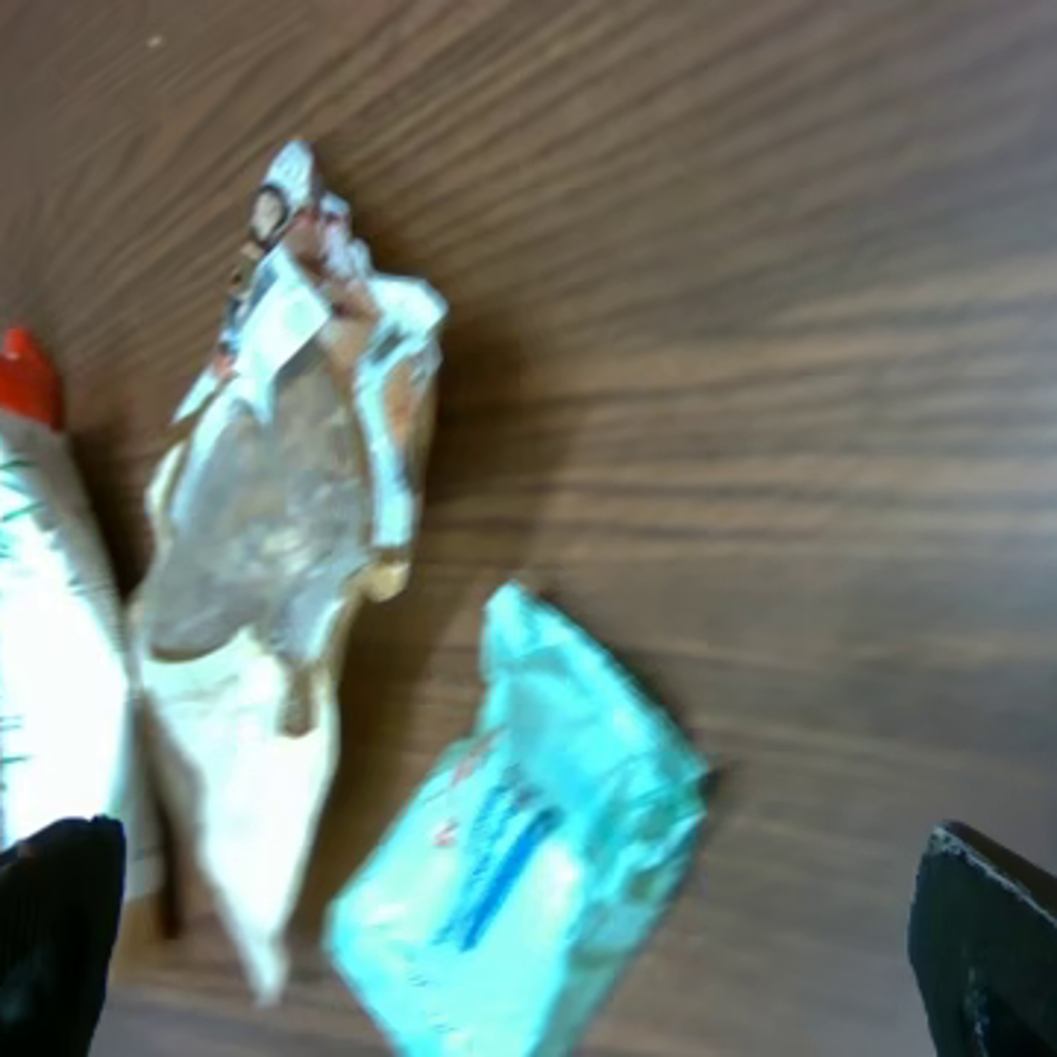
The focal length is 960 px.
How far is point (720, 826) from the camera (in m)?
0.214
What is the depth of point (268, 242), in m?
0.292
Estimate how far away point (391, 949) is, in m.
0.246
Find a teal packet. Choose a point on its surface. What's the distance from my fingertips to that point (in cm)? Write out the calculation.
Where the fingertips would meet: pixel (509, 874), depth ≈ 9.5 cm
Teal packet: pixel (503, 899), depth ≈ 21.8 cm
Forward = object depth − fingertip depth = 21.8 − 9.5 = 12.3 cm
Right of the fingertips ≈ -0.2 cm
Down from the fingertips ≈ 5.1 cm
Total distance = √(forward² + right² + down²) = √(12.3² + (-0.2)² + 5.1²) = 13.3 cm
